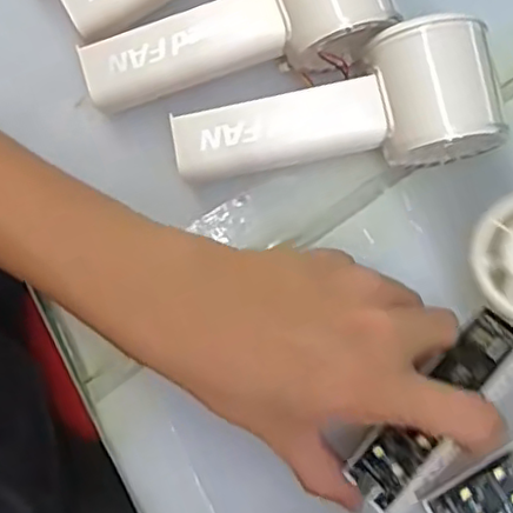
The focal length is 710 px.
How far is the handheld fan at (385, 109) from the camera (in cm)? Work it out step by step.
Edge pixels: (174, 148), (495, 75)
Physical size ≈ 15.2 cm
Apparent size = √((495 − 174)² + (148 − 75)²) = 329 px
Distance = focal length × physical size / apparent size = 710 × 15.2 / 329 = 32.8 cm
